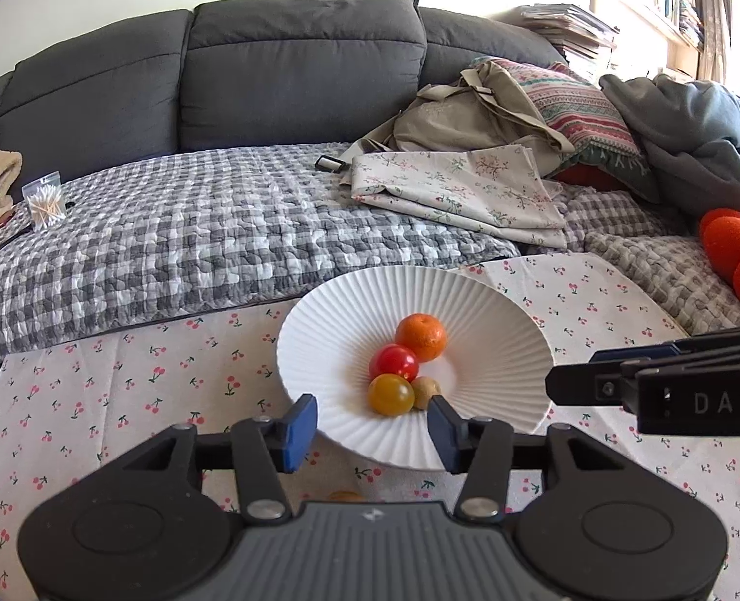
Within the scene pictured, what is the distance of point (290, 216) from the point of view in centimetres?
41.2

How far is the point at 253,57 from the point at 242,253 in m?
0.618

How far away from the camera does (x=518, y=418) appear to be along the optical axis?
22.4cm

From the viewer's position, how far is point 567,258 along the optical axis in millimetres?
433

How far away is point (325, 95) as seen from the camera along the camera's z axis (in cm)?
72.0

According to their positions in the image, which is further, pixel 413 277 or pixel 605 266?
pixel 605 266

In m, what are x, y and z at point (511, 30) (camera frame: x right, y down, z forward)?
(0.434, -0.845, 0.832)

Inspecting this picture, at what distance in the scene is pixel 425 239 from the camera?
0.421 m

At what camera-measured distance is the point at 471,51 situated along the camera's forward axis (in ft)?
2.650

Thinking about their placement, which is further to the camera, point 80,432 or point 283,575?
point 80,432

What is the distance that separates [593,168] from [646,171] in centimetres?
13.0

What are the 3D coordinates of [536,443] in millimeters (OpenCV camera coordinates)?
(46, 39, 88)

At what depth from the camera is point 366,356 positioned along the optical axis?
0.302m

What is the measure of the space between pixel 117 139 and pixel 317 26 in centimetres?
53.8

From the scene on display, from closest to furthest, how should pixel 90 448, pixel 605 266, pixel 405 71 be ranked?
pixel 90 448 → pixel 605 266 → pixel 405 71

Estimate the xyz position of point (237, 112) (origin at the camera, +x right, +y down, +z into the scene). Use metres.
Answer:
(-0.295, -0.422, 0.696)

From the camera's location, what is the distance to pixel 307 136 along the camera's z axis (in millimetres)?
752

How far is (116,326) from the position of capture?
0.309m

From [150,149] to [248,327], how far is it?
0.644m

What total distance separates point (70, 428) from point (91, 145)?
2.398ft

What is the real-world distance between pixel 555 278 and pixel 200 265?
40.9cm

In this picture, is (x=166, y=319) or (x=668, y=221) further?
(x=668, y=221)

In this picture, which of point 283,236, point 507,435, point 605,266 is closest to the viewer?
point 507,435
